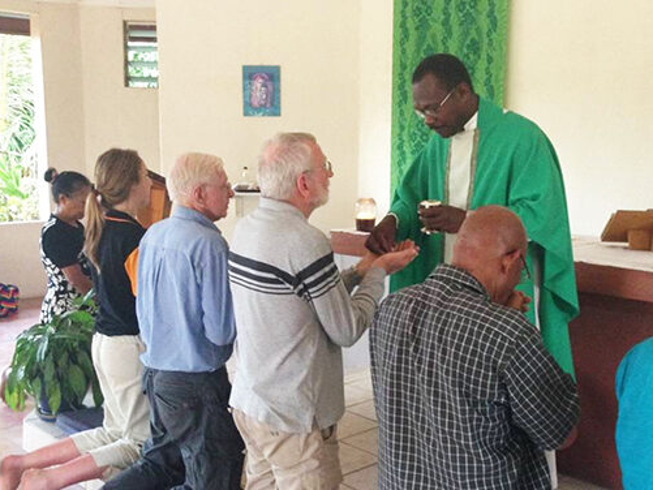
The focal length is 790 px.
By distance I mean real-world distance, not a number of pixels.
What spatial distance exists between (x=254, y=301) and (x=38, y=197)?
6.87 meters

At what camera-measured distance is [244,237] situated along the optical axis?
6.67 feet

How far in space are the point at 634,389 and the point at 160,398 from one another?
1.57 meters

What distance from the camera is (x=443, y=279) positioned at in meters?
1.62

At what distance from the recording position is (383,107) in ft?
22.2

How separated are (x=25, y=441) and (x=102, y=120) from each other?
4.96 metres

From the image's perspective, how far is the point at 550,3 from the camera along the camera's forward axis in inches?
218

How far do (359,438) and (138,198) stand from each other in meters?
1.50

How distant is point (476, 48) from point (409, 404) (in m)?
4.79

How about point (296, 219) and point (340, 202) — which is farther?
point (340, 202)

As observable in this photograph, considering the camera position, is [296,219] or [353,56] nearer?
[296,219]

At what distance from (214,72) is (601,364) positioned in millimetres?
4682

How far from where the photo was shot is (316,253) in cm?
196

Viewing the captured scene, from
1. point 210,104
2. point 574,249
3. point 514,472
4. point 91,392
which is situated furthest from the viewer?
point 210,104

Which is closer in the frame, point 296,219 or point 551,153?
point 296,219

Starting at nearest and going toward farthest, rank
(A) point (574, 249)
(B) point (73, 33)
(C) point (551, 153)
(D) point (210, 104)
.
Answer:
(C) point (551, 153) < (A) point (574, 249) < (D) point (210, 104) < (B) point (73, 33)

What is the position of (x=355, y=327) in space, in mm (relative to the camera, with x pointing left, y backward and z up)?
(-73, -2014, -210)

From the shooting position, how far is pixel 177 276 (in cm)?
240

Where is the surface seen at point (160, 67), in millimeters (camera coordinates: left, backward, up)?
(1365, -6622, 1470)

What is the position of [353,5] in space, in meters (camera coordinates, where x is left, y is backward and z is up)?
(-0.24, -6.87, 2.07)

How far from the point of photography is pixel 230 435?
2.50 m

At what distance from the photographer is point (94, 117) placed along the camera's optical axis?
8168mm

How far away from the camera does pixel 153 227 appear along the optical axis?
2511 mm
